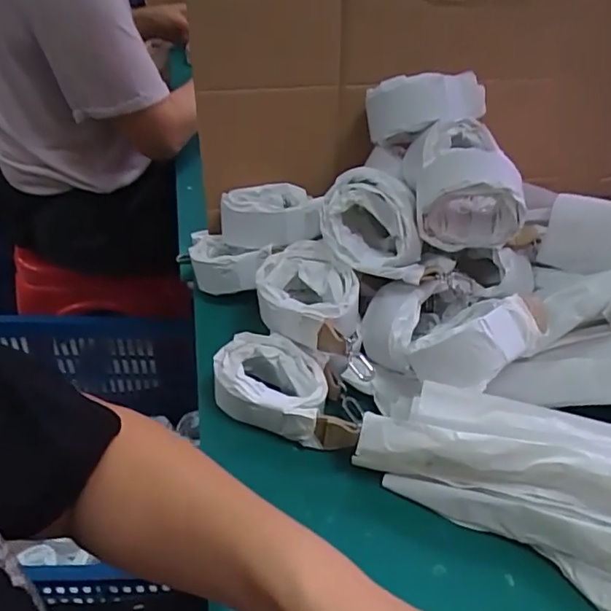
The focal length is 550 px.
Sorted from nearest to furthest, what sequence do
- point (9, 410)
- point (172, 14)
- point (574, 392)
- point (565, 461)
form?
point (9, 410), point (565, 461), point (574, 392), point (172, 14)

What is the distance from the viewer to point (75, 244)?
1112mm

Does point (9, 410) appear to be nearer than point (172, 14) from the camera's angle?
Yes

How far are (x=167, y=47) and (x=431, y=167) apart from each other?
990 mm

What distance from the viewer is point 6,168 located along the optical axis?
0.930m

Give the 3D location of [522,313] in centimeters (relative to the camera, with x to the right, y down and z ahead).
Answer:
(17.8, 0.6, 44.8)

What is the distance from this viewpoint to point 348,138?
65.4 centimetres

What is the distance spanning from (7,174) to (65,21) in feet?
1.028

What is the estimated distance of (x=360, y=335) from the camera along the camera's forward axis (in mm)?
539

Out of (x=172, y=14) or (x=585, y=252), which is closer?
(x=585, y=252)

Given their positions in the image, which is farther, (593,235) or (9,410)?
(593,235)

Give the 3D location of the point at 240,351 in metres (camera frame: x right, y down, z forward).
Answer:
(-0.060, 0.043, 0.508)

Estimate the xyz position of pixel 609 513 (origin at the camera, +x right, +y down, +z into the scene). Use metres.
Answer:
(0.224, 0.153, 0.401)

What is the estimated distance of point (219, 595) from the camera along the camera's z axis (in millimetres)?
280

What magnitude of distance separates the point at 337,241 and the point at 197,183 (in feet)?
1.282

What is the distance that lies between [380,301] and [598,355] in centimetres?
19.5

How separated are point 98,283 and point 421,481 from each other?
83.0 cm

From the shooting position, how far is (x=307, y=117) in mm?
635

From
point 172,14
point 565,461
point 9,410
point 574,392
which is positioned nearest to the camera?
point 9,410

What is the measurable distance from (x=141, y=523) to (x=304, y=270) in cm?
30.9

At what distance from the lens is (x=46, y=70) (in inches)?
32.26

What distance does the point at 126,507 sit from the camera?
29.4 centimetres

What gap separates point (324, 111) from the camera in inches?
24.54
